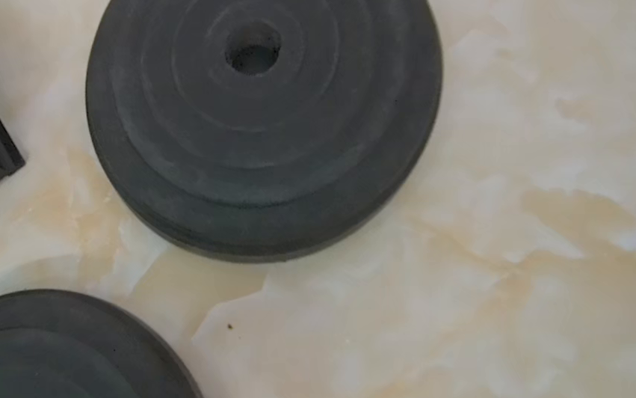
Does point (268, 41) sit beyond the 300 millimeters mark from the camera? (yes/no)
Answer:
No.
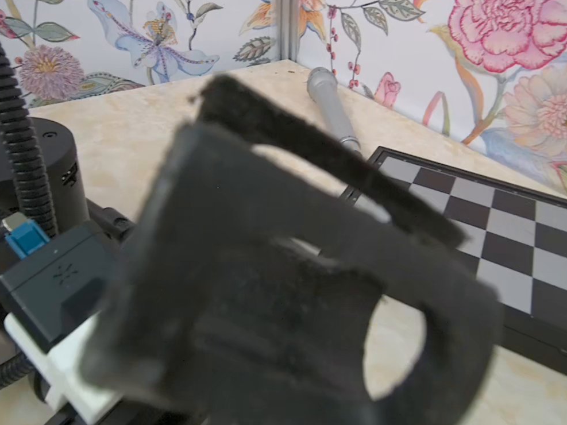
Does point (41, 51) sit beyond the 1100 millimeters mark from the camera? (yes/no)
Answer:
No.
